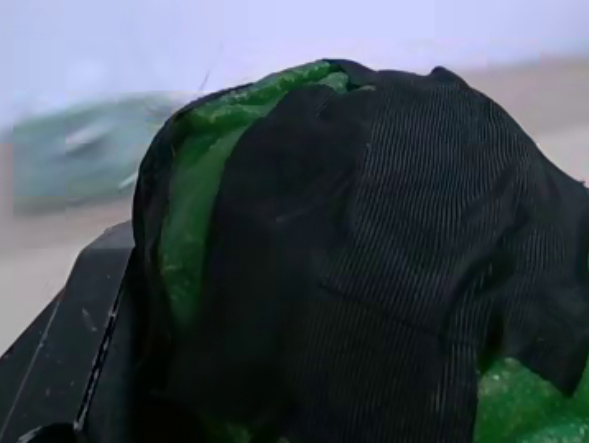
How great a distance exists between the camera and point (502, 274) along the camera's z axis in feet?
0.207

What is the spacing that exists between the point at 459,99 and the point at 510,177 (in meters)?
0.010

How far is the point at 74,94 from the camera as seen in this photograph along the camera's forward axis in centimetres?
51.7

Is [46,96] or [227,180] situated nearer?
[227,180]

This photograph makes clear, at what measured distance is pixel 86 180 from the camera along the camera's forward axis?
0.429 meters

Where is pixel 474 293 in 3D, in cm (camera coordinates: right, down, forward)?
(1.7, 0.7, 6.2)

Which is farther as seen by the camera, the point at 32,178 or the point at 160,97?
the point at 160,97

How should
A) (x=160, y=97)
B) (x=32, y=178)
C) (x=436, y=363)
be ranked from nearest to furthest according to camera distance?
(x=436, y=363) < (x=32, y=178) < (x=160, y=97)

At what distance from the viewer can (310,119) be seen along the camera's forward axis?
69 millimetres

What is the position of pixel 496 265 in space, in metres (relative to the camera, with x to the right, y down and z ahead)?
(0.019, 0.004, 0.063)

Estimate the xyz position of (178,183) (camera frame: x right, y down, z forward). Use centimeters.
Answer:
(-1.3, -0.4, 7.2)

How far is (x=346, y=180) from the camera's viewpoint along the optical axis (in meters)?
0.063

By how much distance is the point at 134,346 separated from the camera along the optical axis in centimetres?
7.1

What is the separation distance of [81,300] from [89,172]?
0.386 metres

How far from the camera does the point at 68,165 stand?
1.468 feet

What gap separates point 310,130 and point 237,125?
0.011 meters

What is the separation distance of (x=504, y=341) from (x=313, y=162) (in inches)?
0.97

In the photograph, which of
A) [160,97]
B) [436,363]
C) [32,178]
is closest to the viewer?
[436,363]

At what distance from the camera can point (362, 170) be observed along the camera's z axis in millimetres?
63

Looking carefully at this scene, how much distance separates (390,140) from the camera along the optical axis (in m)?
0.065

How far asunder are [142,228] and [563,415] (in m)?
0.049

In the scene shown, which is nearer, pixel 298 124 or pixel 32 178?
pixel 298 124
